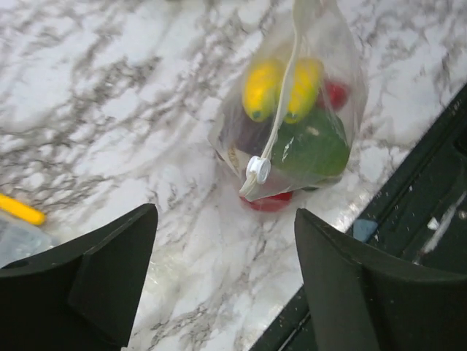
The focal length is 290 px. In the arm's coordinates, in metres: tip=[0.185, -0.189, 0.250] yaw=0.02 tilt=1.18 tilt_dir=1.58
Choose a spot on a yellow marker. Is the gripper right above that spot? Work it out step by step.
Yellow marker: at (12, 206)
Spot straight below the gripper: (227, 246)
Error right in the image ≈ -0.280 m
Error up in the image ≈ 0.051 m
Image right, in the arm's axes = (cos(yaw), sin(yaw)) = (cos(0.02), sin(0.02)) = (1.000, 0.020)
Image up, in the arm's axes = (-sin(yaw), cos(yaw)) = (-0.020, 1.000)
Move = error right · image right + error up · image up = -0.280 · (1.000, 0.020) + 0.051 · (-0.020, 1.000) = (-0.281, 0.045) m
New position = tip + move = (0.185, -0.189) + (-0.281, 0.045) = (-0.096, -0.144) m
Distance to move = √((-0.281)² + 0.045²) = 0.285 m
Lined up (within 0.02 m)? 0.285 ≥ 0.02, so no
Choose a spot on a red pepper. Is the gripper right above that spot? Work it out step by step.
Red pepper: at (271, 204)
Spot straight below the gripper: (227, 246)
Error right in the image ≈ 0.057 m
Error up in the image ≈ 0.052 m
Image right, in the arm's axes = (cos(yaw), sin(yaw)) = (cos(0.02), sin(0.02)) = (1.000, 0.020)
Image up, in the arm's axes = (-sin(yaw), cos(yaw)) = (-0.020, 1.000)
Move = error right · image right + error up · image up = 0.057 · (1.000, 0.020) + 0.052 · (-0.020, 1.000) = (0.056, 0.053) m
New position = tip + move = (0.185, -0.189) + (0.056, 0.053) = (0.241, -0.136) m
Distance to move = √(0.056² + 0.053²) = 0.077 m
Lined up (within 0.02 m)? 0.077 ≥ 0.02, so no
